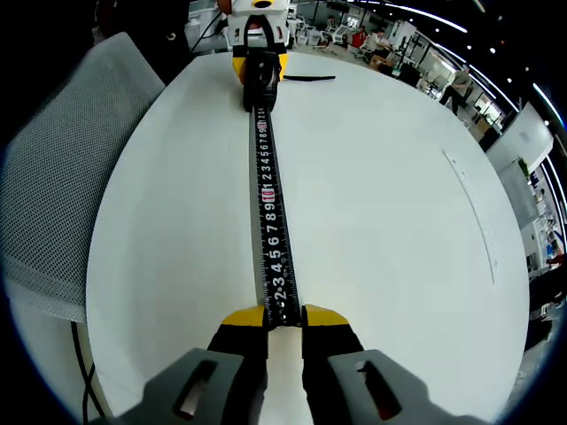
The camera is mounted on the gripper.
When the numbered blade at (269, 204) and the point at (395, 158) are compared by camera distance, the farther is the point at (395, 158).
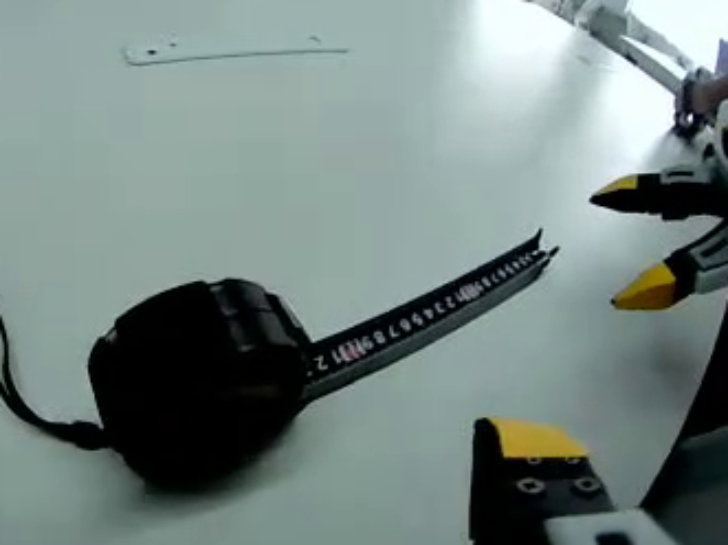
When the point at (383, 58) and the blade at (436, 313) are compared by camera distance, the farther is the point at (383, 58).
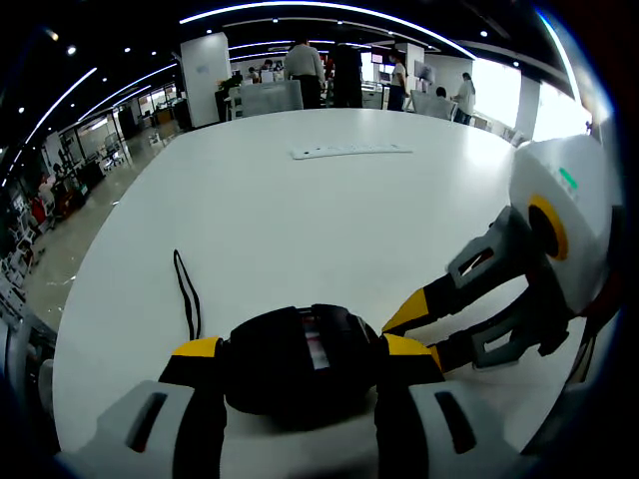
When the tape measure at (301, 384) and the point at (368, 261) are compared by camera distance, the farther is the point at (368, 261).
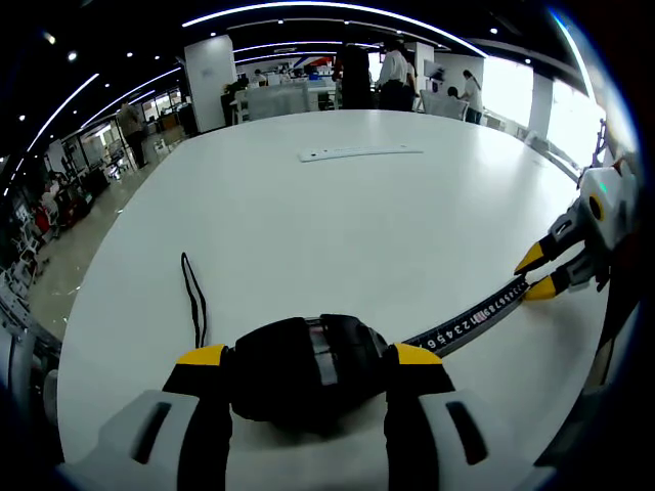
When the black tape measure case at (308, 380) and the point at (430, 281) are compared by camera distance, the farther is the point at (430, 281).
